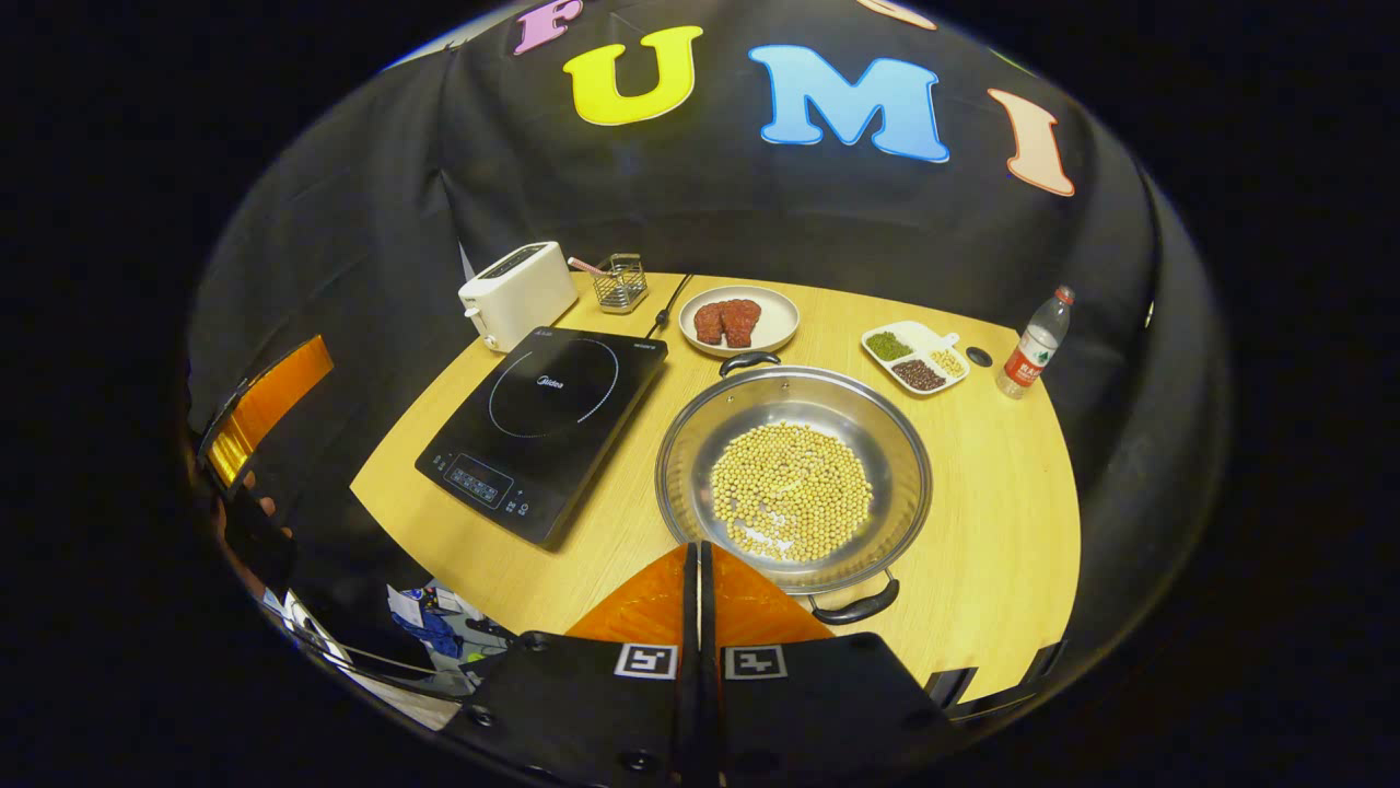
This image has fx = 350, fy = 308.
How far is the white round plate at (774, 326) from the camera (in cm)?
63.5
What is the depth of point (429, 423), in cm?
50.2
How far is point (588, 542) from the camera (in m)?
0.348
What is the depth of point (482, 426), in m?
0.411
